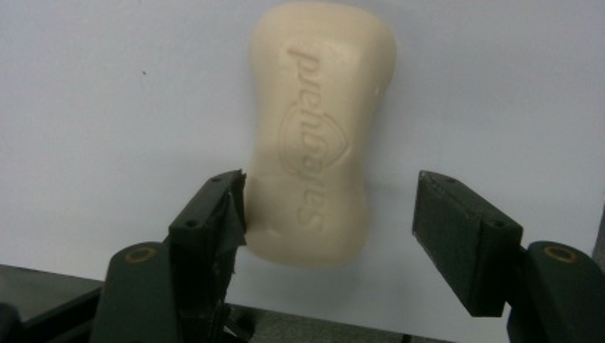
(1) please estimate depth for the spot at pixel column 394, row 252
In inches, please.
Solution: 6 inches from the camera.
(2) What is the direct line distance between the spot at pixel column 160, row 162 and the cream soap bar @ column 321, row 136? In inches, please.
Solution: 3 inches or so.
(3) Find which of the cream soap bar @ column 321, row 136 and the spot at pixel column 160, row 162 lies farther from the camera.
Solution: The spot at pixel column 160, row 162 lies farther out.
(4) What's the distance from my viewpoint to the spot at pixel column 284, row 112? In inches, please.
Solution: Approximately 4 inches.
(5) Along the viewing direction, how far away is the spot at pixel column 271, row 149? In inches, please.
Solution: Around 4 inches.
